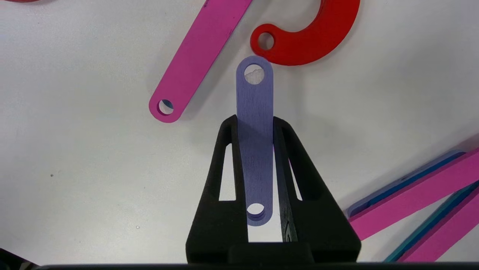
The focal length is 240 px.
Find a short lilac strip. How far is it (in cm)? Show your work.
Position in the image: (254, 98)
Edges: (254, 56), (254, 226)
Size in the image = 226 - 56 = 170 px
Actual size ~ 9.0 cm
Distance from the camera = focal length * actual size / size in the image = 240 * 9.0 / 170 = 12.7 cm
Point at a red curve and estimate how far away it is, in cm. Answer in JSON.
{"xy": [311, 37], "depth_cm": 13.3}
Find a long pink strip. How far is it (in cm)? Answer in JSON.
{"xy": [198, 56], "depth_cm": 13.2}
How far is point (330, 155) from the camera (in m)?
0.165
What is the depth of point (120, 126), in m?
0.157
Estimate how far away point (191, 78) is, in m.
0.136
